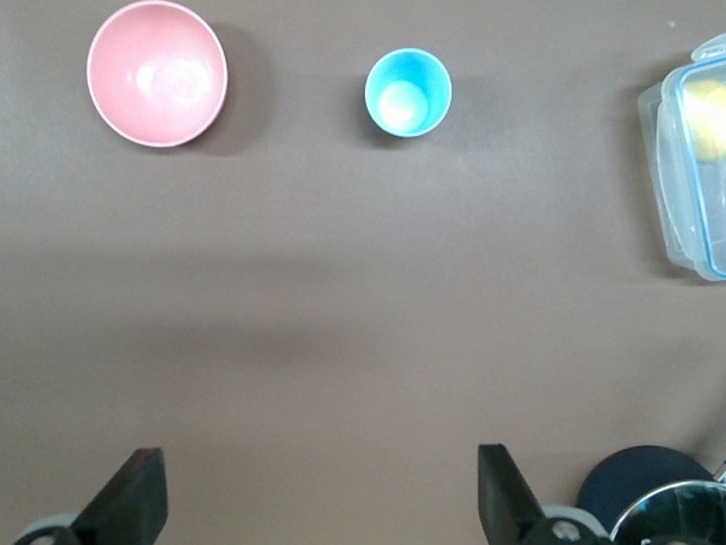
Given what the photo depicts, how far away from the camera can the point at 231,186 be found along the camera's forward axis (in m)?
0.560

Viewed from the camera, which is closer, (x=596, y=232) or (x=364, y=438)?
(x=596, y=232)

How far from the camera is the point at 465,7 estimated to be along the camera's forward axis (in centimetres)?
52.9

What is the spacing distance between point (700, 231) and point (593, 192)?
0.106 metres

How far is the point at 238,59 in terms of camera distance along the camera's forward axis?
1.773ft

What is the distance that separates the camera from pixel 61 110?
0.551 m

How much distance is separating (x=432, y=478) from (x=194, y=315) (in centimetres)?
32.4

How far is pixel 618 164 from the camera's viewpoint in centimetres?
55.1

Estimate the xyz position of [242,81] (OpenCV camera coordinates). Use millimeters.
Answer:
(-125, -198, 544)

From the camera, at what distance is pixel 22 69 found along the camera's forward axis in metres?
0.546

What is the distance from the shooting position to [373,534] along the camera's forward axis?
617 millimetres

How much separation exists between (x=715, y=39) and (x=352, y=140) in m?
0.381

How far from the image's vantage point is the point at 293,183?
1.832 feet

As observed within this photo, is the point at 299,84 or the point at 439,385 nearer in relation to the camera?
the point at 299,84

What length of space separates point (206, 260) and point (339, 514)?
0.326m

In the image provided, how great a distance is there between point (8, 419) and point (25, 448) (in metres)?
0.038

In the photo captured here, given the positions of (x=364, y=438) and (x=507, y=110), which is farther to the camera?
(x=364, y=438)

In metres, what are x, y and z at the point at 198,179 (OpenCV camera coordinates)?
(-0.175, -0.099, 0.559)

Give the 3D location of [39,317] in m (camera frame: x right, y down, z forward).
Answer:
(-0.361, 0.050, 0.585)

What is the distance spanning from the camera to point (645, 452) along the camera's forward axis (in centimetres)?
58.6

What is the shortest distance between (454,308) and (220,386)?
0.273 meters
